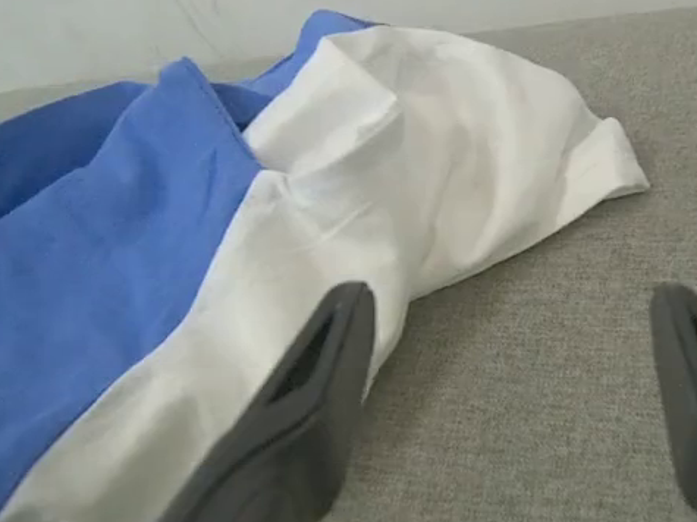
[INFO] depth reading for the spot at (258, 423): 8.7cm
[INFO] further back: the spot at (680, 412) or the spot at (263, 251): the spot at (263, 251)
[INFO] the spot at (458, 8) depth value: 55.1cm
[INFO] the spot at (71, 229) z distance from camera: 24.7cm
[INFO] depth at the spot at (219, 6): 65.5cm
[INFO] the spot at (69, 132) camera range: 28.7cm
